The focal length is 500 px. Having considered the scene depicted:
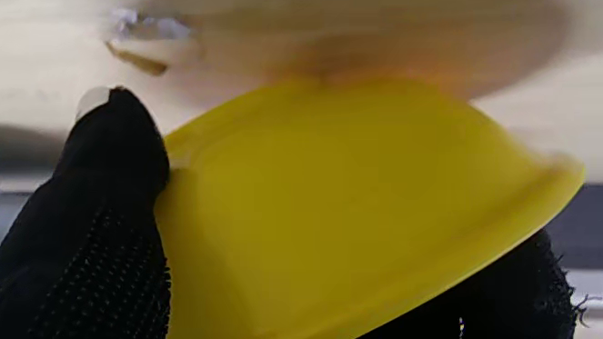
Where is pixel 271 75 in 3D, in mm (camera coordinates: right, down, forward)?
(-10, -29, 154)

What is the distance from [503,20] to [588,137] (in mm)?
191

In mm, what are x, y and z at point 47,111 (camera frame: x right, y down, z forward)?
(-103, -24, 188)

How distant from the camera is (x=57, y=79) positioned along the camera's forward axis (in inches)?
5.86

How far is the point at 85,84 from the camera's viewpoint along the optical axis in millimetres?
154

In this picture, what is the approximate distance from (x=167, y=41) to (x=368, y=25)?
4.9 cm

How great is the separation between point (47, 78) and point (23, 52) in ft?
0.07

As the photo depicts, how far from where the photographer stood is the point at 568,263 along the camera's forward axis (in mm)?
563

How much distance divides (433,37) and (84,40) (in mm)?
87

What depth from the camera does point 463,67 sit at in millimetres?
155

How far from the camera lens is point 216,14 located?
0.360ft

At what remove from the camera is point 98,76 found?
0.15 metres

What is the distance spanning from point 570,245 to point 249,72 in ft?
1.69

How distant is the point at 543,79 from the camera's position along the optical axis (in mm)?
168

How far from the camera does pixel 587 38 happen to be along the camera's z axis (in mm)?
136

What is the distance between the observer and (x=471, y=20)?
0.12m

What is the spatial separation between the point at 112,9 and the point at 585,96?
0.17m

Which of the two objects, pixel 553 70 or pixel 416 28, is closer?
pixel 416 28

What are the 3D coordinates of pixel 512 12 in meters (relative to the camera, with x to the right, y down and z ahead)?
(0.045, -0.034, 0.117)
